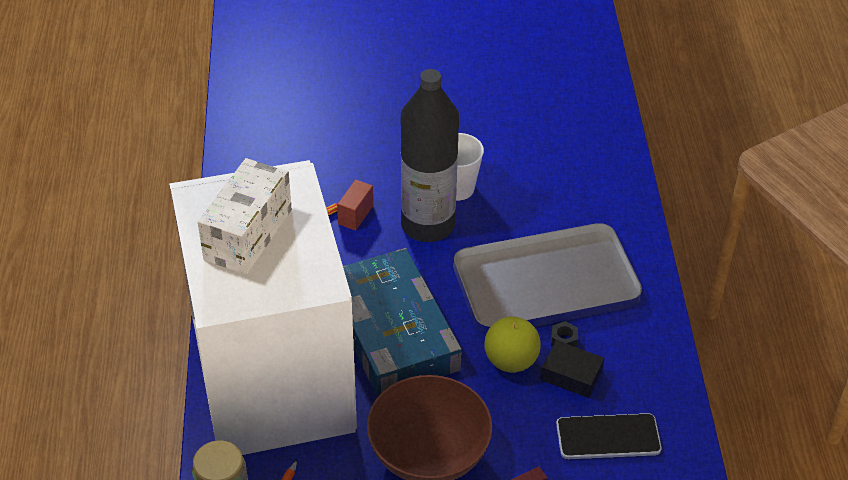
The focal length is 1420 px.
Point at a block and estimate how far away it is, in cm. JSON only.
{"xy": [355, 204], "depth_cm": 225.9}
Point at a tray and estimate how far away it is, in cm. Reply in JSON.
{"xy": [547, 277], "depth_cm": 221.8}
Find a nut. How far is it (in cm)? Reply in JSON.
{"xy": [564, 330], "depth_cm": 213.6}
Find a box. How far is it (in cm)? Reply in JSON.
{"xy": [398, 322], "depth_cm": 208.8}
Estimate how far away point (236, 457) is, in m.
1.854
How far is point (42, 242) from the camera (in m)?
3.184
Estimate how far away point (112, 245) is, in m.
3.180
